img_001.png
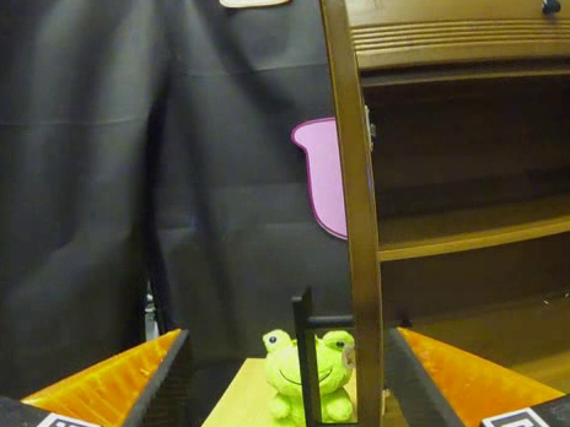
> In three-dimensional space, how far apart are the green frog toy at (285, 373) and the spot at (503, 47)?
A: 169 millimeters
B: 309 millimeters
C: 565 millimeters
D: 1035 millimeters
C
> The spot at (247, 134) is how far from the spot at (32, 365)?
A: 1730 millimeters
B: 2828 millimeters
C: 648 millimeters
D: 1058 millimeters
C
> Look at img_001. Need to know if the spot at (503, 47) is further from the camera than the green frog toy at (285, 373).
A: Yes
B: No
B
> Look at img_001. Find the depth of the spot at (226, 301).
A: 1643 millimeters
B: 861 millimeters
B
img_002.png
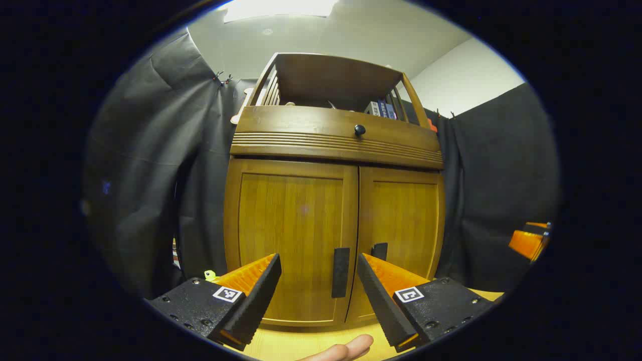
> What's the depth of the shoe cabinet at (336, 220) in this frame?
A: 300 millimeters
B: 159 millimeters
A
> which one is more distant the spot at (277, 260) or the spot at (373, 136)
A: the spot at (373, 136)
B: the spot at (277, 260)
A
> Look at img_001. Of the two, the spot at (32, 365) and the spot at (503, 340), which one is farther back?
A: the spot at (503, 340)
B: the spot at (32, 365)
A
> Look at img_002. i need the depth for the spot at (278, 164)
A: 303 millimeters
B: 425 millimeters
A
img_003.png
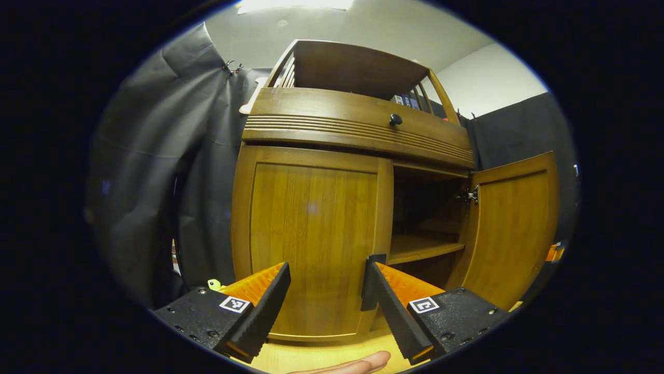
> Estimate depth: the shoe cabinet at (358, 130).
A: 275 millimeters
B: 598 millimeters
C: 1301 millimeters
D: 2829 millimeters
A
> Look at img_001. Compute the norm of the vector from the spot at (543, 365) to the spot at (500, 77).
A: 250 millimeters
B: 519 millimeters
B
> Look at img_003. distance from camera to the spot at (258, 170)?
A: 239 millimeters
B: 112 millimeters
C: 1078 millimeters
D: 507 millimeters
A
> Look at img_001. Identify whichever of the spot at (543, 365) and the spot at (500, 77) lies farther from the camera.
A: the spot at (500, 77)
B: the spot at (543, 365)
B
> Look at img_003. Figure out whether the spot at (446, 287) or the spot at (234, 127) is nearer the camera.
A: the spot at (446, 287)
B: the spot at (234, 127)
A
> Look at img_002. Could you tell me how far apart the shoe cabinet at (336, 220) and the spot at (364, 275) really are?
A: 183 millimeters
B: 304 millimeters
A
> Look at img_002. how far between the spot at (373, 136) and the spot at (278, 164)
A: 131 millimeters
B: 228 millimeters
B
